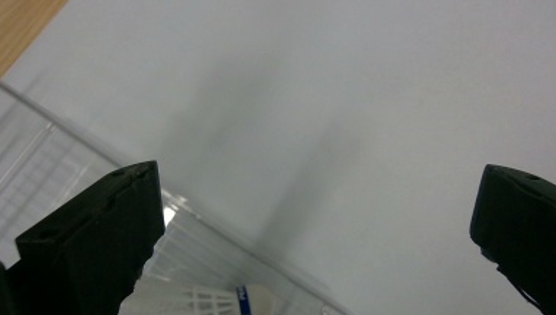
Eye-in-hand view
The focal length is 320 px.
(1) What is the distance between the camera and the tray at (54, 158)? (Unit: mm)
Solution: 238 mm
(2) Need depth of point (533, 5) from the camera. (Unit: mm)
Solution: 258 mm
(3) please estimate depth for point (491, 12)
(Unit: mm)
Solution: 258 mm
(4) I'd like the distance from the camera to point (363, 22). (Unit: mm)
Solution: 258 mm
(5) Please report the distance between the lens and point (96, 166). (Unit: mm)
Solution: 237 mm
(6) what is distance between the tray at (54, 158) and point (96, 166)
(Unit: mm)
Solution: 32 mm
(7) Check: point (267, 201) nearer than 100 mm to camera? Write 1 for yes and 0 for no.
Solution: 0
